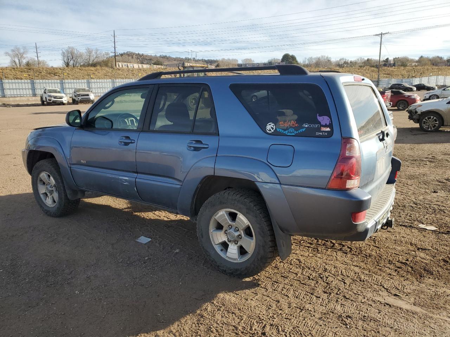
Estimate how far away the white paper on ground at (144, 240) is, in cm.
435.5
